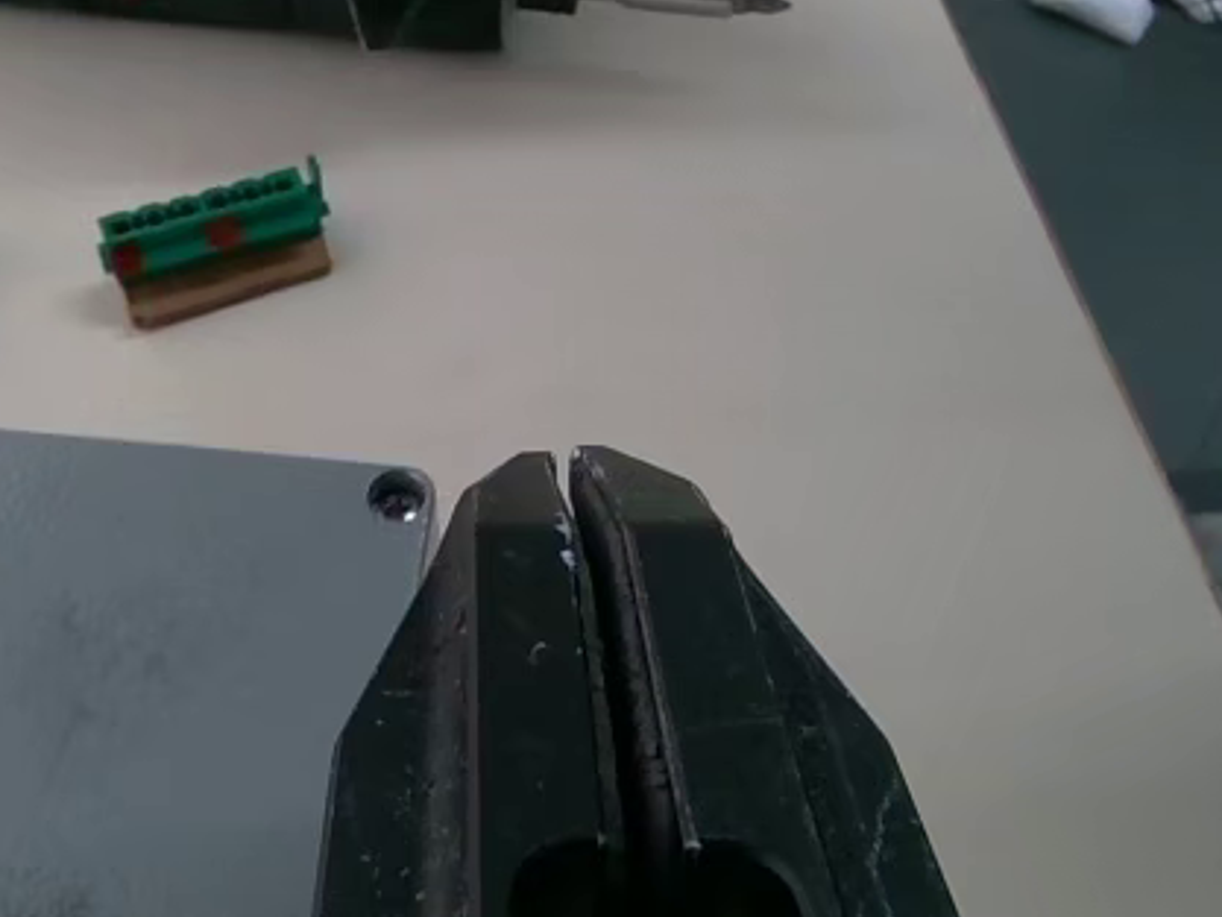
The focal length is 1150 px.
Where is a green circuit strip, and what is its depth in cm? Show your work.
Position in the image: (271, 209)
Opposite edges: (99, 257), (319, 194)
Span in the image = √((319 - 99)² + (257 - 194)²) = 229 px
Real span ≈ 4.5 cm
Depth = focal length · real span / span in the image = 1150 · 4.5 / 229 = 22.6 cm
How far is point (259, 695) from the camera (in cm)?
12.6
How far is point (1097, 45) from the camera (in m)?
1.271
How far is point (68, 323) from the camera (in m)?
0.232
